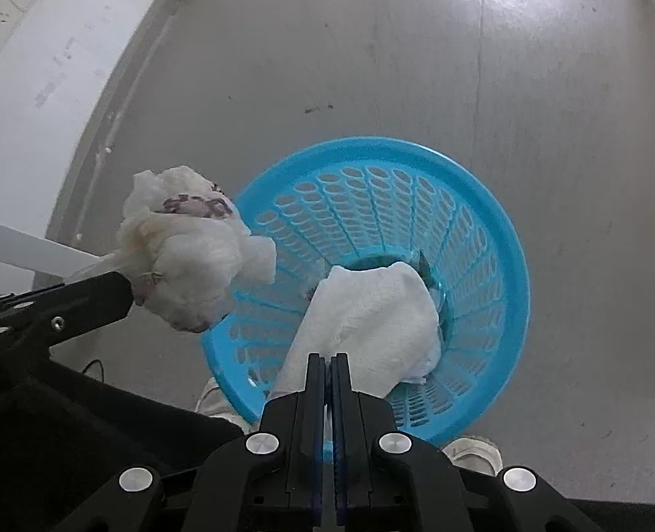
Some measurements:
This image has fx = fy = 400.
Which is closer: the point at (x=540, y=343), the white paper towel sheet near (x=372, y=313)? Return JSON.
=> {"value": "white paper towel sheet near (x=372, y=313)"}
Which is closer: the point at (x=25, y=254), the point at (x=481, y=267)? Return JSON.
=> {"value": "point at (x=481, y=267)"}
Which is closer: the point at (x=345, y=497), the point at (x=366, y=424)? Return JSON.
=> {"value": "point at (x=345, y=497)"}
Estimate the real-world distance between the white paper towel sheet near (x=372, y=313) and the point at (x=366, y=424). Report lengths in centimetres. A rough figure will do. Return JSON.
=> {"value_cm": 6}
